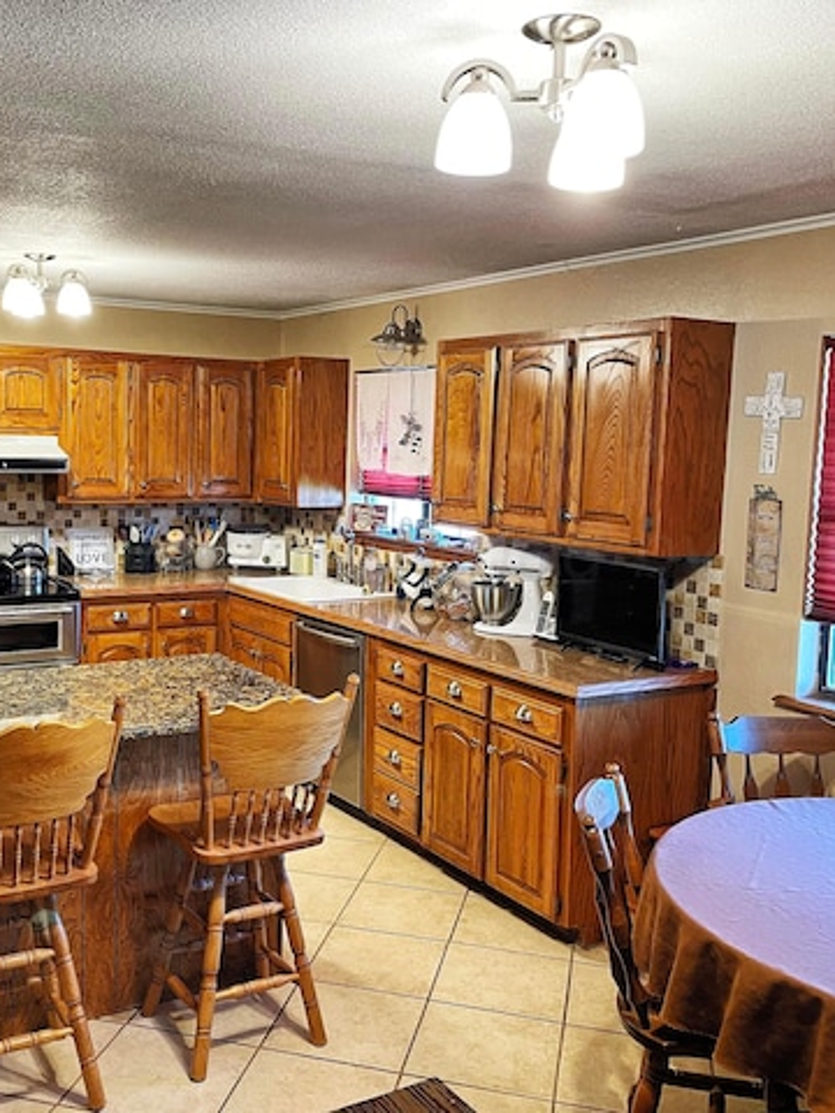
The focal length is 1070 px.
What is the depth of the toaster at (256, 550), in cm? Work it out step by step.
Endpoints: (226, 549), (287, 551)
Real size ≈ 36.6 cm
Size in pixels = √((287 − 226)² + (551 − 549)²) = 61 px
Depth = focal length × real size ÷ size in pixels = 1070 × 36.6 ÷ 61 = 642.0 cm
